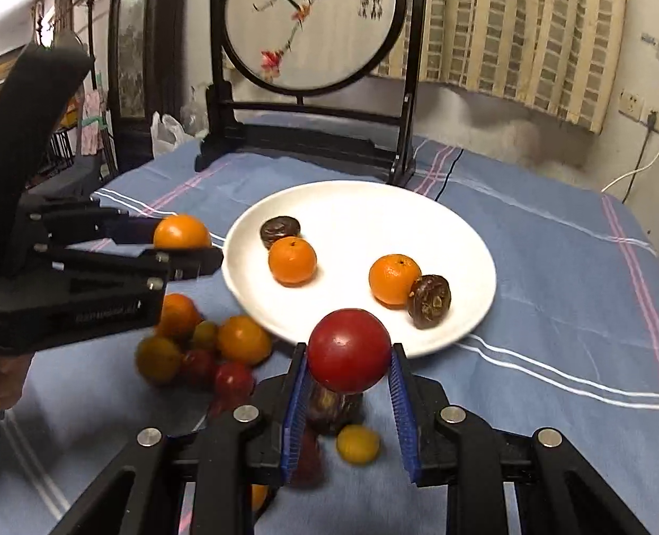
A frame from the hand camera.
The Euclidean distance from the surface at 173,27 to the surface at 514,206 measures 165.2 centimeters.
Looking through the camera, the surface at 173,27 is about 112.7 centimeters away.
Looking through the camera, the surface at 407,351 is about 20.8 centimeters away.
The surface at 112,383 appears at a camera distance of 21.1 centimeters.
